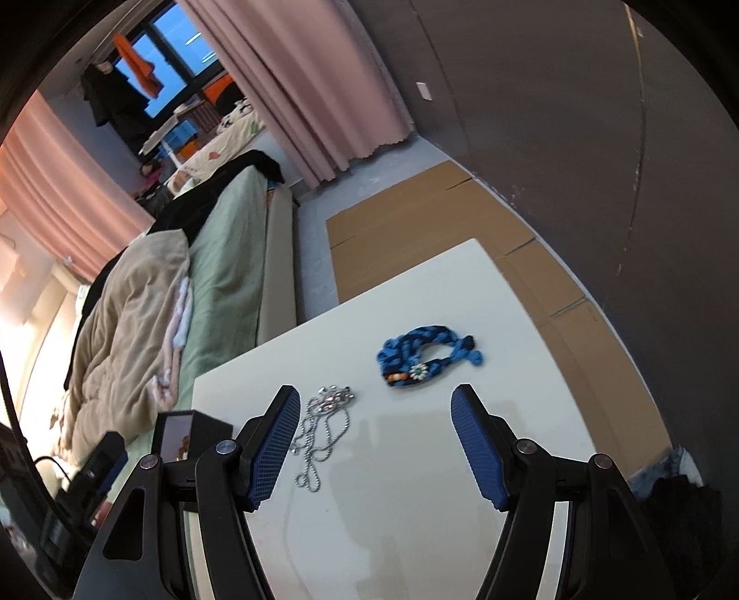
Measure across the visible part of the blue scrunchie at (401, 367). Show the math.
Physical size ≈ 8.1 cm
Edges: (380, 367), (473, 339)
Size in the image = sqrt((473 - 380)^2 + (367 - 339)^2) = 97 px
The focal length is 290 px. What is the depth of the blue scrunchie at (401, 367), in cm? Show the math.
Depth = focal length * physical size / size in the image = 290 * 8.1 / 97 = 24.2 cm
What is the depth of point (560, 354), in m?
0.575
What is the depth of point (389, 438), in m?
0.220
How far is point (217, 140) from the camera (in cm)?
124.2
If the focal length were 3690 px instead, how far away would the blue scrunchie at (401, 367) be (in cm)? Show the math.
Depth = focal length * physical size / size in the image = 3690 * 8.1 / 97 = 308.1 cm
